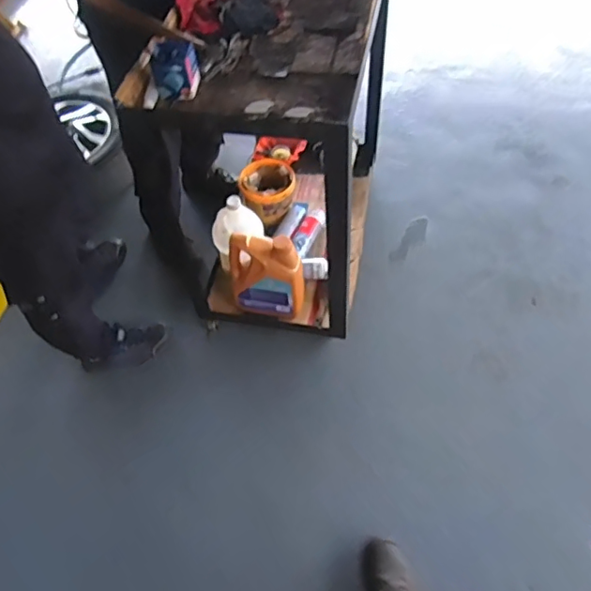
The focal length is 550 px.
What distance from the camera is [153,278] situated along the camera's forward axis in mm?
1736

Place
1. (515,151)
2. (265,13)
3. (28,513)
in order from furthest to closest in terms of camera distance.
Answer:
1. (515,151)
2. (28,513)
3. (265,13)

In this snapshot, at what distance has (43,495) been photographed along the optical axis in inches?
59.66

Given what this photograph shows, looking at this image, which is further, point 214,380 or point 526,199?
point 526,199

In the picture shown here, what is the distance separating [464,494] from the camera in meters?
1.397

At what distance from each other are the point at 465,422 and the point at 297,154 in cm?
102.0

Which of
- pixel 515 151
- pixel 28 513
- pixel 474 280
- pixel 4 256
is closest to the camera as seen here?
pixel 4 256

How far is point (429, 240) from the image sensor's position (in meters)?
1.787

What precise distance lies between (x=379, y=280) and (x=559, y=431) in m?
0.643

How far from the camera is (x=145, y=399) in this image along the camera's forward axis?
5.184 ft

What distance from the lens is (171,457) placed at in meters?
1.551

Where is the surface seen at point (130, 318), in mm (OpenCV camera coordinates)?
(-496, 68, 1646)

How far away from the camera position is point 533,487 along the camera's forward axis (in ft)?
4.501

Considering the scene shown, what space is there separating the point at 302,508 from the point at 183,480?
33.6 cm

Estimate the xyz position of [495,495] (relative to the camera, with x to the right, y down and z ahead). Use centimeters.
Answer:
(48.9, 48.8, 137.9)

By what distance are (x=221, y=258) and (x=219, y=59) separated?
0.605 m

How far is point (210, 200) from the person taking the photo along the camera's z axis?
1.900 m

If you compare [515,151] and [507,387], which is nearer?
[507,387]

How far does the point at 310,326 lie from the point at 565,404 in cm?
70.5

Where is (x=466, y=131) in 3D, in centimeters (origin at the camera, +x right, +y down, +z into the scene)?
(64.0, -61.4, 202.7)

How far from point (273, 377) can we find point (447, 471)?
1.718 ft

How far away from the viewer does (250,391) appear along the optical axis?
1585 mm

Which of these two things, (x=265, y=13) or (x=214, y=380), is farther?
(x=214, y=380)
